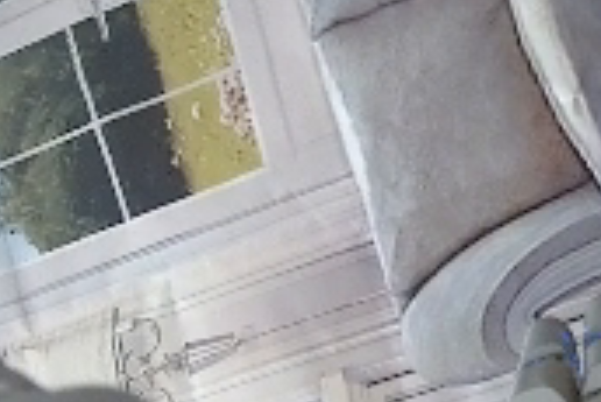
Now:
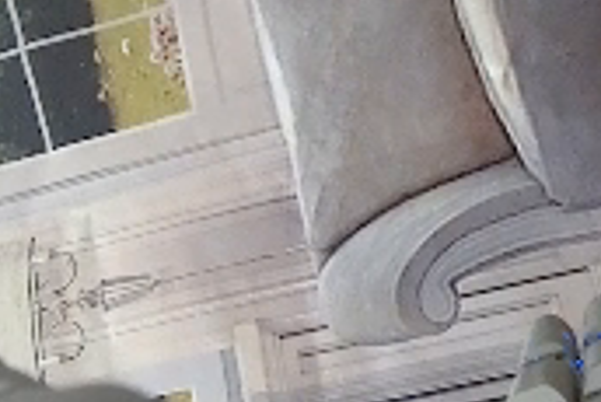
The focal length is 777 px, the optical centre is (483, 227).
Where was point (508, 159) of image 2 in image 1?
[584, 184]
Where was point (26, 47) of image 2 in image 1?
[99, 121]
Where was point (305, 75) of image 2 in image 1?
[374, 120]
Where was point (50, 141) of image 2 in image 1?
[128, 211]
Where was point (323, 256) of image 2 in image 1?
[404, 300]
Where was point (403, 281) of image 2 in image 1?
[487, 317]
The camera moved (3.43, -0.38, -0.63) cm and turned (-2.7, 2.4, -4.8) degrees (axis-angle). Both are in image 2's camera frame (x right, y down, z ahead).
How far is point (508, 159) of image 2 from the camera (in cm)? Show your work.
Match in image 1: (584, 184)
Lens distortion: small
With the camera's turn undone = (584, 184) rotated by (2.7, -2.4, 4.8) degrees = (556, 155)
Disparity in x = 556 - 508 = 48 px
Pixels from centre = 556 - 483 = 73 px
Depth = (focal length * move right - pixels from centre * move ahead) / disparity = (777 * 3.43 - 73 * (-0.63)) / 48 = (2665.11 - (-45.99)) / 48 = 2711.1 / 48 = 56.5 cm
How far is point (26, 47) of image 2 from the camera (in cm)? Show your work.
Match in image 1: (99, 121)
Lens distortion: small, but non-square pixels can throw off triangulation
Depth by eye: about 61.8 cm
